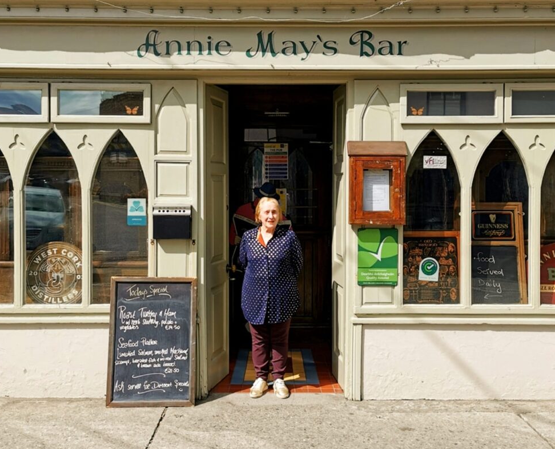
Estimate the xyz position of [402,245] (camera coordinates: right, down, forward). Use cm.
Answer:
(111, 19, 532)

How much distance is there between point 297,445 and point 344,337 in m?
1.35

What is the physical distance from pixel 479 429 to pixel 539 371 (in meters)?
1.00

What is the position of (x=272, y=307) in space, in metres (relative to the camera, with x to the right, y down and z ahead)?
(-0.04, 0.73, 5.35)

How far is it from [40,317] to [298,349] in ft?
9.67

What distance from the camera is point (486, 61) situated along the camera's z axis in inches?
202

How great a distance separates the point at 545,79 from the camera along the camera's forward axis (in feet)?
17.2

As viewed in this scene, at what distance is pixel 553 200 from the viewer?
17.8 ft

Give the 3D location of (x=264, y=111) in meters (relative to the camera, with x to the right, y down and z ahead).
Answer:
(-0.15, -1.32, 7.05)

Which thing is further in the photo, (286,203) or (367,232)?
(286,203)

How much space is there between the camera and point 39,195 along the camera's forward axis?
534 cm

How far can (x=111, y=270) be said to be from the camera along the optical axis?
17.7ft

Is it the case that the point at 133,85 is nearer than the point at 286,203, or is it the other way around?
the point at 133,85

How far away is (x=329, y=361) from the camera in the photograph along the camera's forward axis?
6.50 metres

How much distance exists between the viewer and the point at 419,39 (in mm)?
5115

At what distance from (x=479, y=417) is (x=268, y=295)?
2.02 metres

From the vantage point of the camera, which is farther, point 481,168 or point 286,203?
point 286,203

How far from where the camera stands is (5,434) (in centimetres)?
452

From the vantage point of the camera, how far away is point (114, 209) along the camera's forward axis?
5356 millimetres

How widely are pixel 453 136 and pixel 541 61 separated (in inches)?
37.2

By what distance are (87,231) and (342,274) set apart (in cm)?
232
